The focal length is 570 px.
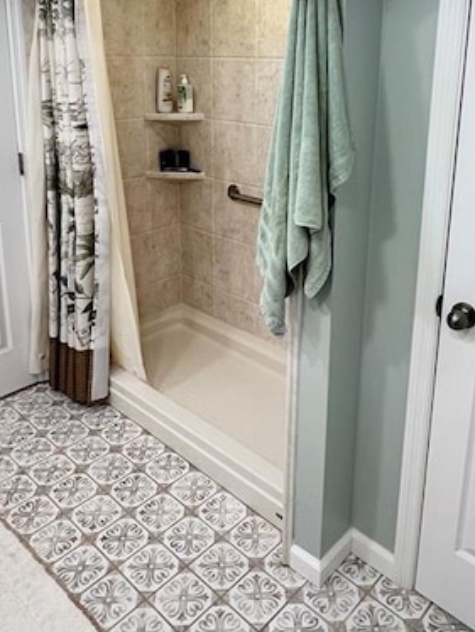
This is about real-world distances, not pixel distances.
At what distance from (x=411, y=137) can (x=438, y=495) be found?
3.27ft

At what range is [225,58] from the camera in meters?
2.65

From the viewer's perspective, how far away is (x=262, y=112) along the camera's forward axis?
2597 millimetres

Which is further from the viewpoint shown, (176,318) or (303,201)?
(176,318)

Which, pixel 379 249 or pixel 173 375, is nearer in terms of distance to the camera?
pixel 379 249

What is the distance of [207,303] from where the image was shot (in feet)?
10.9

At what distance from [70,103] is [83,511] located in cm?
152

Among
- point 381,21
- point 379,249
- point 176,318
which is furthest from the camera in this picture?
point 176,318

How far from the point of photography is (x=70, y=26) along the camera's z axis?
2.12 meters

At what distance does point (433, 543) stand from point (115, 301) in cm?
156

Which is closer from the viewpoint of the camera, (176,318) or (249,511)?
(249,511)

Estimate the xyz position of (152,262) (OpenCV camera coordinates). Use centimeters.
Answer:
(-47, -33, 324)

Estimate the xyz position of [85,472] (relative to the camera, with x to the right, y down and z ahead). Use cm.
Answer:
(-57, 55, 238)

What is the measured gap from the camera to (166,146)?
9.97 feet

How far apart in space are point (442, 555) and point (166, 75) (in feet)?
7.70

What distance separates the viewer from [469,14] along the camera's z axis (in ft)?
3.89

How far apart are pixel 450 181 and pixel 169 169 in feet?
6.41

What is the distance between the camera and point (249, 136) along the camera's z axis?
270 cm

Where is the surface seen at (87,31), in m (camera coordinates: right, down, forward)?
(-0.60, -1.13, 2.11)

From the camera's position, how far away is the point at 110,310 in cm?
262

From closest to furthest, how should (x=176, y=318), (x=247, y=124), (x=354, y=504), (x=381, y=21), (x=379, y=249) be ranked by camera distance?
(x=381, y=21), (x=379, y=249), (x=354, y=504), (x=247, y=124), (x=176, y=318)

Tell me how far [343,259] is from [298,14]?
634mm

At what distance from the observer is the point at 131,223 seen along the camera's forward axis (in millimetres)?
3074
